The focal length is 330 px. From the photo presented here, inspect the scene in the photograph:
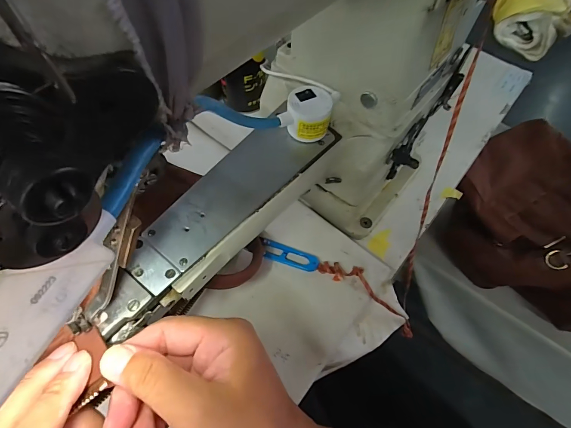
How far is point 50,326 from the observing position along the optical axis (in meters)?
0.103

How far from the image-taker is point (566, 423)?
28.26 inches

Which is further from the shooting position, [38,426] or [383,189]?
[383,189]

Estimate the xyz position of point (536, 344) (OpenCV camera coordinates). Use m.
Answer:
(0.456, 0.238, 0.586)

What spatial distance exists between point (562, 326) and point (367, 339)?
417 mm

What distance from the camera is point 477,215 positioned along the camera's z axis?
22.16 inches

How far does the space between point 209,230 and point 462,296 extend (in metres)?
0.562

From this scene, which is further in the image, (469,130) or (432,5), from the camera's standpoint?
(469,130)

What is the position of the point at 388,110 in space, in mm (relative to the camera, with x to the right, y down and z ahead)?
(87, -87, 274)

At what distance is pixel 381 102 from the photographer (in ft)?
0.897

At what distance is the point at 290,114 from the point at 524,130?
595 millimetres

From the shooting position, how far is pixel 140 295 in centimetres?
21.6

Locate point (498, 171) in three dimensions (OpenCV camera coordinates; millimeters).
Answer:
(404, -81, 610)

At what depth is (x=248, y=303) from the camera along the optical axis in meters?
0.353

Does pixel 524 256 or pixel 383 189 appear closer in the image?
pixel 383 189

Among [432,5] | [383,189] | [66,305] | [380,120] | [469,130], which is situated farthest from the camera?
[469,130]

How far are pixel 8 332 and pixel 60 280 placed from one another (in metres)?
0.018

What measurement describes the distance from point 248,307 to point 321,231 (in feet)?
0.392

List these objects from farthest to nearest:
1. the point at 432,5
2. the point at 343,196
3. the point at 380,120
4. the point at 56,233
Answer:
the point at 343,196 → the point at 380,120 → the point at 432,5 → the point at 56,233

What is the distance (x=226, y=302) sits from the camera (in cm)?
35.0

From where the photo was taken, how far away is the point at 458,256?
1.959 feet

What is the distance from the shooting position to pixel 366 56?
25.4 cm

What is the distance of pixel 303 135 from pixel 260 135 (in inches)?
1.45
